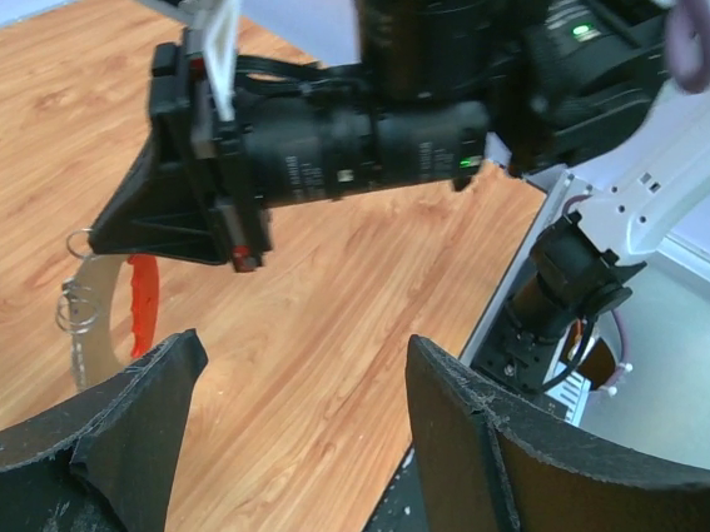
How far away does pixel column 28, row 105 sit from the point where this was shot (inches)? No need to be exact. 24 in.
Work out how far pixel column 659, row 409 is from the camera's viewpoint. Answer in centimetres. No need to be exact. 60 cm.
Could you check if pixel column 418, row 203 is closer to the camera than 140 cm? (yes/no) Yes.
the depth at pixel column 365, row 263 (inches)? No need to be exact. 24 in.
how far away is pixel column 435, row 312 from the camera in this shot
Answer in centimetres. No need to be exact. 59 cm.
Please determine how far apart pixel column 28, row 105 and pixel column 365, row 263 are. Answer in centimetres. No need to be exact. 43 cm.
